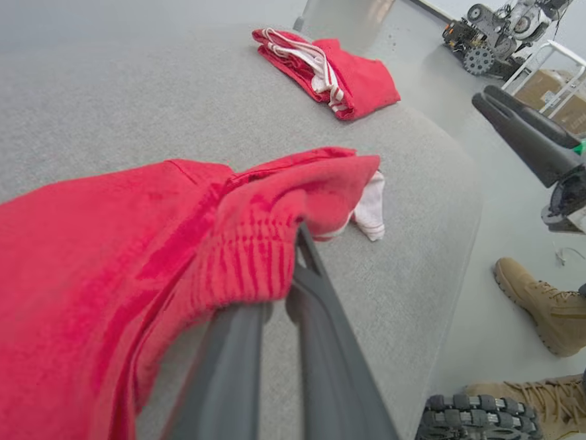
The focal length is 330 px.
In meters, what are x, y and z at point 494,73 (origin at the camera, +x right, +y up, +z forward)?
(1.513, 1.101, 2.454)

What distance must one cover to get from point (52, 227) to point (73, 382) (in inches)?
3.51

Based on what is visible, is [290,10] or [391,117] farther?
[290,10]

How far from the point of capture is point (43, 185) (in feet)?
0.635

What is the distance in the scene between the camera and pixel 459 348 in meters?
0.750

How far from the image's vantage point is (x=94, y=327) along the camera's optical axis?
160 millimetres

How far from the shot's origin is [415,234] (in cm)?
35.3

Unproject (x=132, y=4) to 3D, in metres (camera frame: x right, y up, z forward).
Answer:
(-0.326, 0.442, 0.611)

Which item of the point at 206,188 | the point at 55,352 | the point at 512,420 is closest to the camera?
the point at 55,352

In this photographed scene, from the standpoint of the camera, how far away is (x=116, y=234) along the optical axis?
19.0cm

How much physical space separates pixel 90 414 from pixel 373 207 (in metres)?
0.255

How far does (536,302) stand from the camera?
879 mm

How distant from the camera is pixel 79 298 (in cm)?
16.4

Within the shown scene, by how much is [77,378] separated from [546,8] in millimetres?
3010

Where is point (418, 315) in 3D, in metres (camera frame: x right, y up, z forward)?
(0.112, -0.085, 0.298)

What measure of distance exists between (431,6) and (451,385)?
3618 mm

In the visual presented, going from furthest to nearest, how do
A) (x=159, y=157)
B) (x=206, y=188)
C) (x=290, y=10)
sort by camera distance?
(x=290, y=10), (x=159, y=157), (x=206, y=188)

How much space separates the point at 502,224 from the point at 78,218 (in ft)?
4.264

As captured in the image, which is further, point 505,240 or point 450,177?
point 505,240

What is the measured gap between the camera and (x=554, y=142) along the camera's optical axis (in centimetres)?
22.2

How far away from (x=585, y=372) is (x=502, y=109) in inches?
25.21

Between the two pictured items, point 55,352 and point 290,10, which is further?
point 290,10

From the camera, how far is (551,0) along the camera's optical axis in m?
2.059
